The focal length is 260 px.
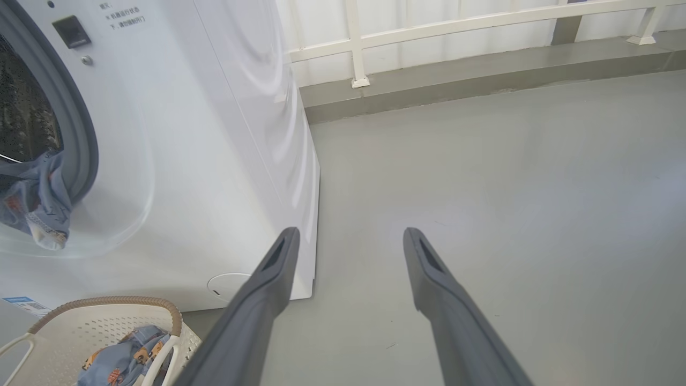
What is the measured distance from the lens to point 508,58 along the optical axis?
968 millimetres

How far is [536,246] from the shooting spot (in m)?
0.47

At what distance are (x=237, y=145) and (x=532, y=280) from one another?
19.31 inches

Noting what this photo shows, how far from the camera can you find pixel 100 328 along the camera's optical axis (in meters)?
0.43

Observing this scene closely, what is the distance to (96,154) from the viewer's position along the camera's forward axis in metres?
0.27

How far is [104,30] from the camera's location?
18.1 centimetres

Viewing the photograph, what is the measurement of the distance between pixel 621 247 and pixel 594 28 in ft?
3.59

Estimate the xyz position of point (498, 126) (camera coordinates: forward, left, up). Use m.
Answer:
(0.762, -0.457, 0.193)

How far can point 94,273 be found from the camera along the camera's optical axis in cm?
38.2

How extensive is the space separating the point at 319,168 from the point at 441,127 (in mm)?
402

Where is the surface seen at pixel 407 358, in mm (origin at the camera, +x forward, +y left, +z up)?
(379, -95, -243)

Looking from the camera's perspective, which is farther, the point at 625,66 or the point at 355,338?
the point at 625,66

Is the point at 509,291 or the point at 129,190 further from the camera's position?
the point at 509,291

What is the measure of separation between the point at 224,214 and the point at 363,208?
1.191 ft

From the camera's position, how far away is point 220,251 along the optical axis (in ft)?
1.17

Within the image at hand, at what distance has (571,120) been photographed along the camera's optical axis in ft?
2.38

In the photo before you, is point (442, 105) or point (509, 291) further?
point (442, 105)

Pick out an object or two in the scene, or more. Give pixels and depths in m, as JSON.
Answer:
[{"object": "raised kerb", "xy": [482, 80], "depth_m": 0.890}, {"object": "cream basket", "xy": [106, 301], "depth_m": 0.387}, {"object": "white railing", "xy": [356, 48], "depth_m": 0.887}, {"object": "white washing machine", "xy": [214, 134], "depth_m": 0.240}]
